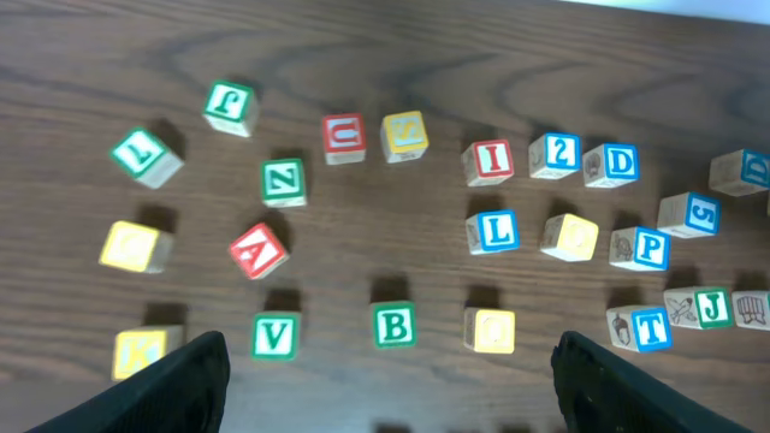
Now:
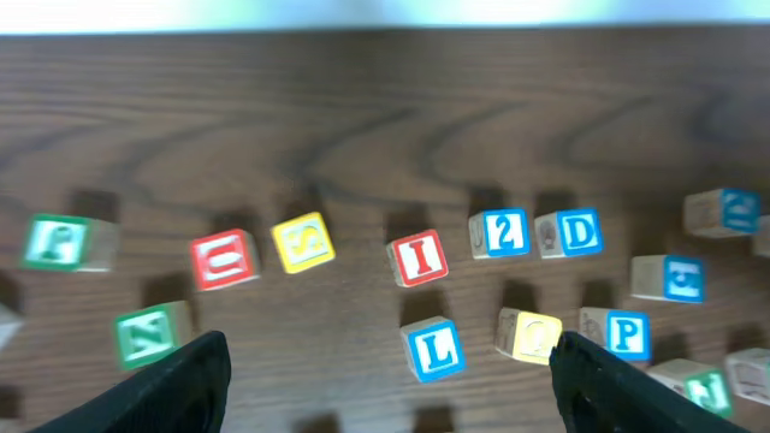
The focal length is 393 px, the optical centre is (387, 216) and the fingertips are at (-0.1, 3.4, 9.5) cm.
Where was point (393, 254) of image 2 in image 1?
[472, 153]
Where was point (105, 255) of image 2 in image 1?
[250, 125]
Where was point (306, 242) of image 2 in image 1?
[408, 131]
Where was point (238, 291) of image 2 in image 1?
[343, 170]
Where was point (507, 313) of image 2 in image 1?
[553, 220]
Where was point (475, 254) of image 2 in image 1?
[532, 171]
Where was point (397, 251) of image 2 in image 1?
[476, 150]
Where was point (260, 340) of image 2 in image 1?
[356, 209]
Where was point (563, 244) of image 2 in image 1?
[606, 169]
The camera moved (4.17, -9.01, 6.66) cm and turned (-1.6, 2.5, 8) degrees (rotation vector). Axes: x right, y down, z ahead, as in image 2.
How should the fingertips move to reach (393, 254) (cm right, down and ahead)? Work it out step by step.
In image 1: (472, 153)
Lens distortion: small
Without the rotation = (472, 153) rotated by (1.6, -2.5, -8) degrees = (444, 132)
Parallax in y = 132 - 254 = -122 px
Pixels from centre = 132 - 216 = -84 px
Depth = (focal length × move down - pixels from centre × move ahead) / parallax = (393 × (-9.01) - (-84) × 6.66) / (-122) = (-3540.93 - (-559.44)) / (-122) = -2981.49 / (-122) = 24.4 cm
Right of the camera = (x - centre x) × depth / focal length = (393 - 387) × 24.4 / 393 = 0.4 cm
Down from the camera = (y - centre y) × depth / focal length = (254 - 216) × 24.4 / 393 = 2.4 cm
Offset = (right, down, depth) - fingertips = (0.4, 2.4, 24.4) - (-0.1, 3.4, 9.5) = (0.5, -1.0, 14.9) cm
Is that point where the fingertips would close? no
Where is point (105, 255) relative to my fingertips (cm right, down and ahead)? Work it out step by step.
In image 1: (250, 125)
Lens distortion: small
Without the rotation = (250, 125) rotated by (1.6, -2.5, -8) degrees = (217, 133)
Parallax in y = 133 - 255 = -122 px
Pixels from centre = 133 - 216 = -83 px
Depth = (focal length × move down - pixels from centre × move ahead) / parallax = (393 × (-9.01) - (-83) × 6.66) / (-122) = (-3540.93 - (-552.78)) / (-122) = -2988.15 / (-122) = 24.5 cm
Right of the camera ≈ -17.9 cm
Down from the camera ≈ 2.5 cm
Offset = (right, down, depth) - fingertips = (-17.9, 2.5, 24.5) - (-0.1, 3.4, 9.5) = (-17.8, -0.9, 15.0) cm
Is that point where the fingertips would close? no
